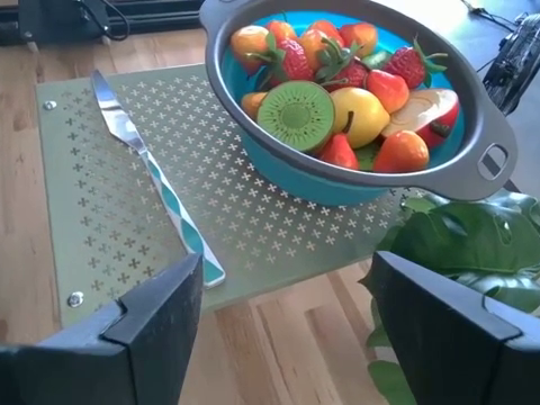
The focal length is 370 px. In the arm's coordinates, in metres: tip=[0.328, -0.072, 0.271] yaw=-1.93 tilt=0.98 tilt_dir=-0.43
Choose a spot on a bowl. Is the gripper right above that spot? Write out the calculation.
Bowl: at (458, 172)
Where the gripper would land: (241, 397)
Gap right in the picture ≈ 0.111 m
Gap up in the picture ≈ 0.089 m
Picture right, in the arm's axes = (cos(yaw), sin(yaw)) = (cos(-1.93), sin(-1.93)) = (-0.352, -0.936)
Picture up, in the arm's axes = (-sin(yaw), cos(yaw)) = (0.936, -0.352)
Move = gap right · picture right + gap up · picture up = 0.111 · (-0.352, -0.936) + 0.089 · (0.936, -0.352) = (0.044, -0.135) m
New position = tip + move = (0.328, -0.072) + (0.044, -0.135) = (0.372, -0.207) m
Length of the move = √(0.044² + (-0.135)²) = 0.142 m
Lined up (within 0.02 m)? 0.142 ≥ 0.02, so no
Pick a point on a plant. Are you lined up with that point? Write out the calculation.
Plant: at (493, 242)
Where the gripper would land: (241, 397)
Gap right in the picture ≈ 0.133 m
Gap up in the picture ≈ 0.054 m
Picture right, in the arm's axes = (cos(yaw), sin(yaw)) = (cos(-1.93), sin(-1.93)) = (-0.352, -0.936)
Picture up, in the arm's axes = (-sin(yaw), cos(yaw)) = (0.936, -0.352)
Move = gap right · picture right + gap up · picture up = 0.133 · (-0.352, -0.936) + 0.054 · (0.936, -0.352) = (0.004, -0.143) m
New position = tip + move = (0.328, -0.072) + (0.004, -0.143) = (0.332, -0.215) m
Length of the move = √(0.004² + (-0.143)²) = 0.143 m
Lined up (within 0.02 m)? 0.143 ≥ 0.02, so no
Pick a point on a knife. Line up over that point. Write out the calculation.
Knife: at (120, 125)
Where the gripper would land: (241, 397)
Gap right in the picture ≈ -0.112 m
Gap up in the picture ≈ 0.173 m
Picture right, in the arm's axes = (cos(yaw), sin(yaw)) = (cos(-1.93), sin(-1.93)) = (-0.352, -0.936)
Picture up, in the arm's axes = (-sin(yaw), cos(yaw)) = (0.936, -0.352)
Move = gap right · picture right + gap up · picture up = -0.112 · (-0.352, -0.936) + 0.173 · (0.936, -0.352) = (0.201, 0.044) m
New position = tip + move = (0.328, -0.072) + (0.201, 0.044) = (0.529, -0.028) m
Length of the move = √(0.201² + 0.044²) = 0.206 m
Lined up already (within 0.02 m)? 0.206 ≥ 0.02, so no
